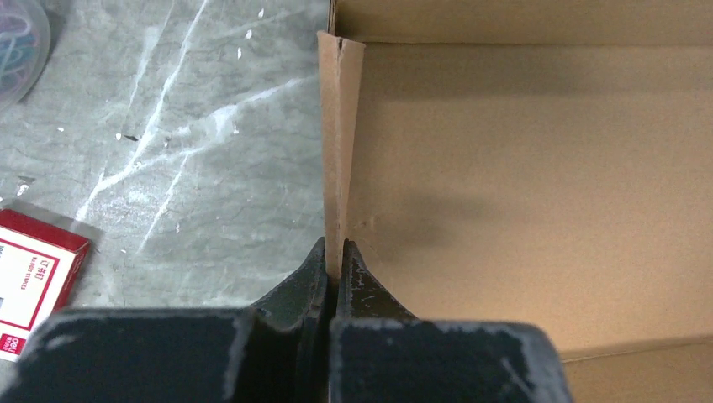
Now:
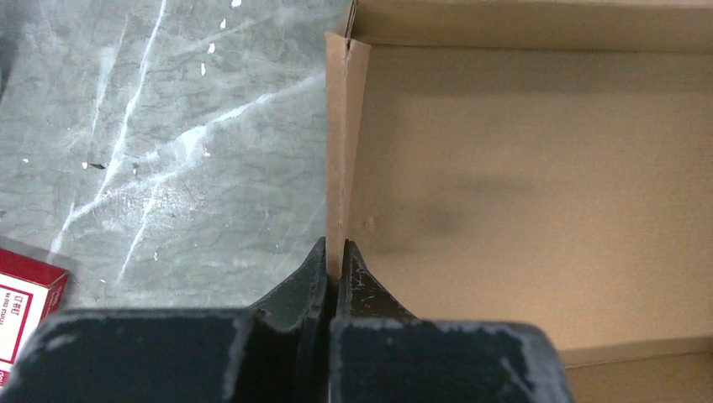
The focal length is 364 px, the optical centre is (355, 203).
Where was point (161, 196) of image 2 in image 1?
[189, 169]
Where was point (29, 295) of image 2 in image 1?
[56, 259]
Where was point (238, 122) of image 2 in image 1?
[267, 104]
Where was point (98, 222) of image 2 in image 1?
[126, 192]
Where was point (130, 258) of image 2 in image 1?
[153, 229]
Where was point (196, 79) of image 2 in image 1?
[232, 61]
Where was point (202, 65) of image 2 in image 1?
[238, 49]
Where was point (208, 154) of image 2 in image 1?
[237, 131]
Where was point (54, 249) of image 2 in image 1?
[78, 218]
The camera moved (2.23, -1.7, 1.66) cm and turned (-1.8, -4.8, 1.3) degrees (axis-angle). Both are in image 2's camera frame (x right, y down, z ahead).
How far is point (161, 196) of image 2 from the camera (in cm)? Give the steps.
In image 1: (189, 169)
Lens distortion: small
Corrected for the turn = (189, 169) rotated by (1.8, 4.8, -1.3) degrees = (223, 162)
Parallax in x = 223 - 161 = 62 px
Pixels from centre = 223 - 355 = -132 px
Depth = (focal length * move right - pixels from centre * move ahead) / parallax = (364 * 2.23 - (-132) * 1.66) / 62 = (811.72 - (-219.12)) / 62 = 1030.84 / 62 = 16.6 cm
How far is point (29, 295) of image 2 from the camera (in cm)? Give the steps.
In image 1: (56, 259)
Lens distortion: small
Corrected for the turn = (56, 259) rotated by (1.8, 4.8, -1.3) degrees = (106, 250)
Parallax in x = 106 - 29 = 77 px
Pixels from centre = 106 - 355 = -249 px
Depth = (focal length * move right - pixels from centre * move ahead) / parallax = (364 * 2.23 - (-249) * 1.66) / 77 = (811.72 - (-413.34)) / 77 = 1225.06 / 77 = 15.9 cm
